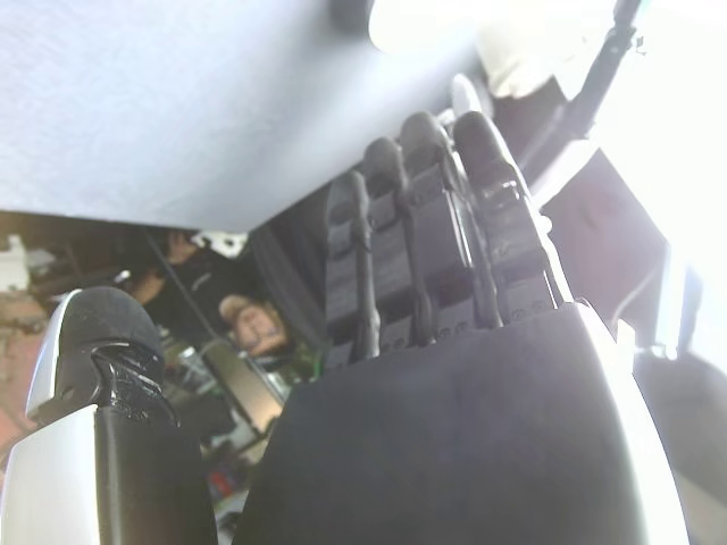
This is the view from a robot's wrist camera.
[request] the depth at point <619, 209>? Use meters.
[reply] 0.585 m from the camera.
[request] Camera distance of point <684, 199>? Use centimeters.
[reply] 50.4 cm, roughly.
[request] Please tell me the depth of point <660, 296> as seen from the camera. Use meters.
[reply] Estimated at 0.532 m.
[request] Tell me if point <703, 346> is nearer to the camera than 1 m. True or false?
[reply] True.
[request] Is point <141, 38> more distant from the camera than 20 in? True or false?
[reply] False.
